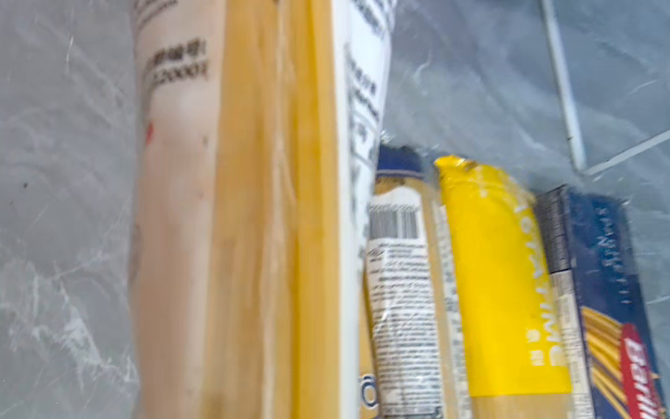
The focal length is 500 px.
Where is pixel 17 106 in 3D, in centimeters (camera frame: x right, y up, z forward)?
(-17.4, 5.3, 25.5)

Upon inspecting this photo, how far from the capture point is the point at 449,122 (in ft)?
1.353

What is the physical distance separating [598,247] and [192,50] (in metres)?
0.375

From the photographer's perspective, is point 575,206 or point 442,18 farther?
point 442,18

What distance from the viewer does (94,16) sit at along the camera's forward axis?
0.296m

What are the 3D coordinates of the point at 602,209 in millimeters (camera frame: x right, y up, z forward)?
(189, -4, 407)

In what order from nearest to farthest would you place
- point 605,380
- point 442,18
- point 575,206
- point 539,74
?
1. point 605,380
2. point 575,206
3. point 442,18
4. point 539,74

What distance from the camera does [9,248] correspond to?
0.227 metres

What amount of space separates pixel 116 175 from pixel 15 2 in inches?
4.36

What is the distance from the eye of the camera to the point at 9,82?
0.257m

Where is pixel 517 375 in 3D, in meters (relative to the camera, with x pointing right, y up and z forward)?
(0.109, -0.097, 0.319)

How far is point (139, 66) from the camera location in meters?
0.075

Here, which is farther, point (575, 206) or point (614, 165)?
point (614, 165)

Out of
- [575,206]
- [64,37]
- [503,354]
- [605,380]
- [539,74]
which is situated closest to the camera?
[64,37]

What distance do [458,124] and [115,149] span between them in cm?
26.0

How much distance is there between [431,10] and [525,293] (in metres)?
0.228

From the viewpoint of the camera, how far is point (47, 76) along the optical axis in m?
0.269

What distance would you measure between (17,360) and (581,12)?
0.557 m

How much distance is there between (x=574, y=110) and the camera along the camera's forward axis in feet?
1.607

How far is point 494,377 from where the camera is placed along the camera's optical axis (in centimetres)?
31.6

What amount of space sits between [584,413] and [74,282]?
0.323 meters

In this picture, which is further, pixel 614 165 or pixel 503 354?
pixel 614 165

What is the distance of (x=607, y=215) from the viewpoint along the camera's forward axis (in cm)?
40.7
